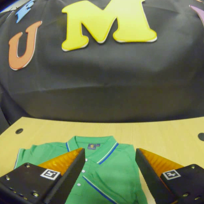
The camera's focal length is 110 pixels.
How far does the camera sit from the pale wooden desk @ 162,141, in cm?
Its depth is about 29.4 cm.
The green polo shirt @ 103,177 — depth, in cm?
Approximately 20.5 cm.
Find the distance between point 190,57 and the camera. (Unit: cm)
25.1 cm, roughly.
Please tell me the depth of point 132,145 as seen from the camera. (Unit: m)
It's roughly 0.302 m from the lens.
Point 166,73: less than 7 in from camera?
no
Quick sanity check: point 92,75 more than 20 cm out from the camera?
yes
